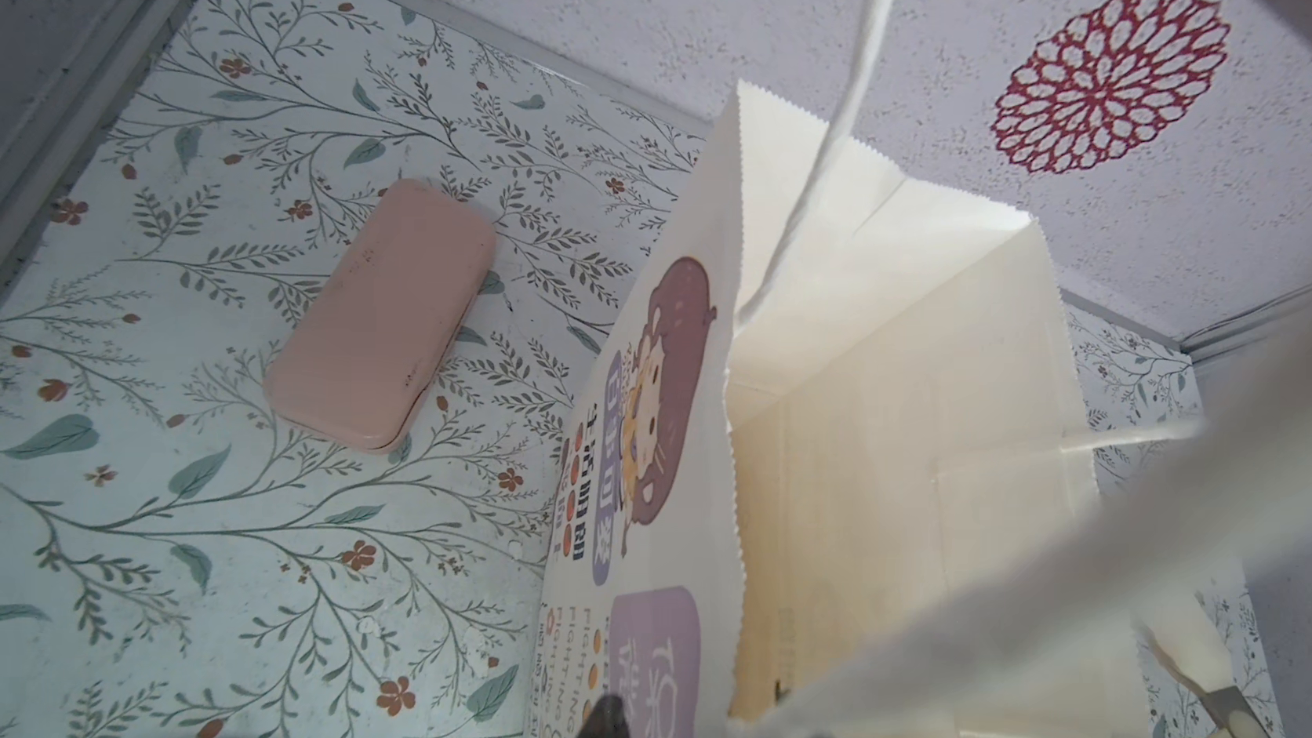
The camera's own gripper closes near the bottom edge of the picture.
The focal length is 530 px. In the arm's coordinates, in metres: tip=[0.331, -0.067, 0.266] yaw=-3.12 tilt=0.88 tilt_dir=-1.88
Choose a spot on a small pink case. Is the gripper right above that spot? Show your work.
Small pink case: at (353, 369)
Spot straight below the gripper: (704, 726)
Error right in the image: about -0.124 m
Error up in the image: about 0.147 m
Image right, in the arm's axes = (cos(yaw), sin(yaw)) = (cos(-3.12), sin(-3.12)) = (-1.000, -0.022)
Image up, in the arm's axes = (-sin(yaw), cos(yaw)) = (0.022, -1.000)
Move = error right * image right + error up * image up = -0.124 * (-1.000, -0.022) + 0.147 * (0.022, -1.000) = (0.127, -0.144) m
Goal = tip + move = (0.331, -0.067) + (0.127, -0.144) = (0.458, -0.211) m
Distance to move = sqrt(0.127^2 + (-0.144)^2) = 0.192 m
Lined up (within 0.02 m)? 0.192 >= 0.02, so no
